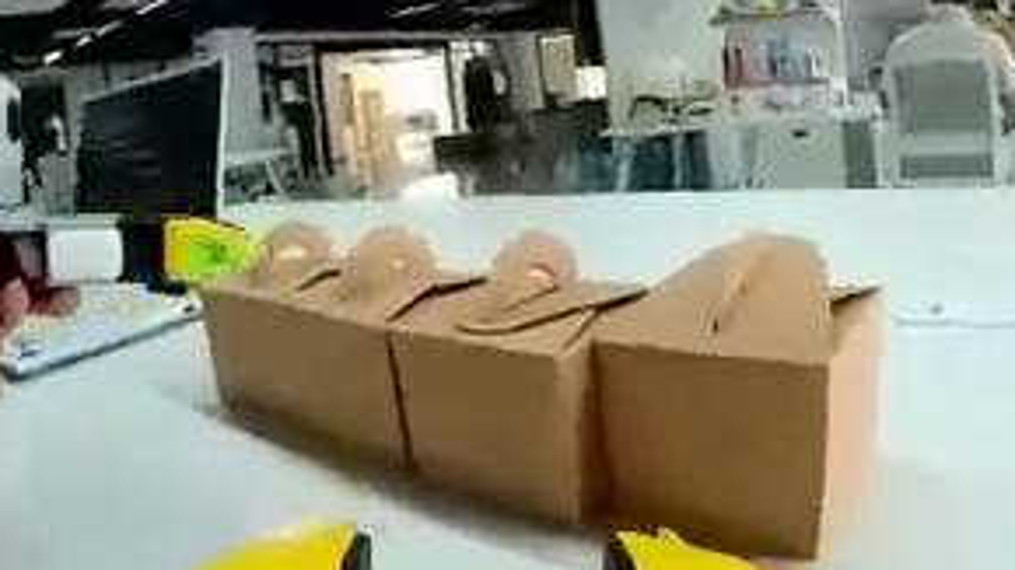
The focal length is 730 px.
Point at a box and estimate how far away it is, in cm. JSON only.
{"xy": [495, 354], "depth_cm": 29.1}
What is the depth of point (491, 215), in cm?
114.7
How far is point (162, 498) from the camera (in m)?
0.334
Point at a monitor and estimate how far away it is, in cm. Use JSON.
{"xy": [145, 162], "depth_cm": 78.9}
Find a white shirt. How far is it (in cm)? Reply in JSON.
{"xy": [946, 33], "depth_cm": 225.4}
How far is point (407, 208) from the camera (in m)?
1.314
